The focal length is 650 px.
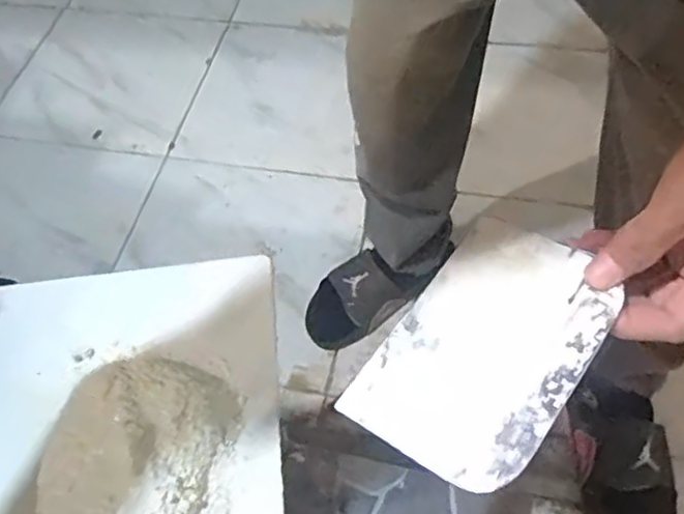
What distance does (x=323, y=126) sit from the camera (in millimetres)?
1183

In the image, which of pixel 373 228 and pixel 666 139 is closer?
pixel 666 139

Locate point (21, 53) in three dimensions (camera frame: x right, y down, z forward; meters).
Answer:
(-0.669, -0.424, 1.350)

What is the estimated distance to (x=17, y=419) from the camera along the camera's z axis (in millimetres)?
475

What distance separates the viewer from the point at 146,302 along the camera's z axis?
1.731 feet

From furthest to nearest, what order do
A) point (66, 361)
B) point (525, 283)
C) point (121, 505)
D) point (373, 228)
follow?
point (373, 228) > point (66, 361) > point (121, 505) > point (525, 283)

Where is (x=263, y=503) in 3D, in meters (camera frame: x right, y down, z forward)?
(-0.053, 0.167, 0.439)

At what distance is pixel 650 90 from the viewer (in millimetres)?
520

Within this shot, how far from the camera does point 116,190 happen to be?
1.129m

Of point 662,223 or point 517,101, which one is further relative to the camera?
point 517,101

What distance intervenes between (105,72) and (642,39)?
3.949ft

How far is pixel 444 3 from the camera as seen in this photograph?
53.3 centimetres

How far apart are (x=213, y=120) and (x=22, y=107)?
41.5cm

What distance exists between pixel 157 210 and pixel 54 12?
0.633 m

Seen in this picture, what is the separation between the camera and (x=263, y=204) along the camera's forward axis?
1.126 m

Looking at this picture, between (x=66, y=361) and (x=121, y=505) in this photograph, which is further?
(x=66, y=361)

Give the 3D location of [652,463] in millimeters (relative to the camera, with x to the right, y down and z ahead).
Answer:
(374, 249, 780)

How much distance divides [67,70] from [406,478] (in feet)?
3.887

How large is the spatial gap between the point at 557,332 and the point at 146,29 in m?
1.421

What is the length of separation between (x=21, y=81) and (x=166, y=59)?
313 millimetres

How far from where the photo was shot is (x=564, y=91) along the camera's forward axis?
1183 millimetres

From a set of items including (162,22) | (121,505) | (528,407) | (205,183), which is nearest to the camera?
(528,407)

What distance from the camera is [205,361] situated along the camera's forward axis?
0.497 meters
